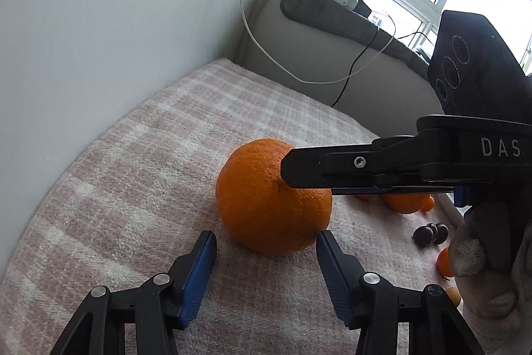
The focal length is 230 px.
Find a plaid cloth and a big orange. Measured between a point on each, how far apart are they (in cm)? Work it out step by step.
Plaid cloth: at (266, 341), depth ≈ 9.7 cm
Big orange: at (274, 218), depth ≈ 10.8 cm
Offset across the image ≈ 6.7 cm
Depth offset = 10.8 − 9.7 = 1.1 cm
Total distance = √(offset across the image² + depth offset²) = √(6.7² + 1.1²) = 6.8 cm
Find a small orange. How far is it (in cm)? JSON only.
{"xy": [443, 266], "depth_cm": 17.8}
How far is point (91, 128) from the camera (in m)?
0.134
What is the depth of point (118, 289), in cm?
8.6
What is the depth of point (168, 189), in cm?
14.3
